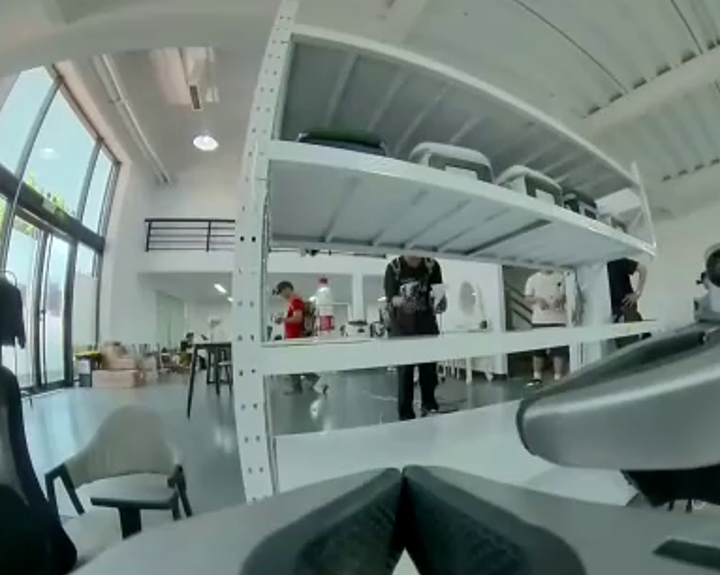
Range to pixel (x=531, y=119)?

roughly 903 mm

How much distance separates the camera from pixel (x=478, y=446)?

roughly 809 mm

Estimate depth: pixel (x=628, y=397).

roughly 53 mm

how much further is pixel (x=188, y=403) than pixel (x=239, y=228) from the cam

roughly 2027 mm

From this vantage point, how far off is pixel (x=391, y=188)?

roughly 735 mm

